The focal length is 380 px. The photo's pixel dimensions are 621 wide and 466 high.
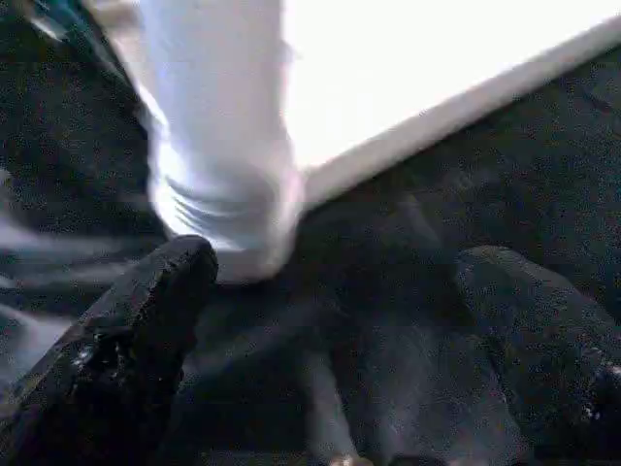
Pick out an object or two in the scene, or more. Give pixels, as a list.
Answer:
- blurred white tubular plastic leg [219,156]
- white plastic tabletop [436,68]

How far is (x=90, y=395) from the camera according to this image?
5.6cm

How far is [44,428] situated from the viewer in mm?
49
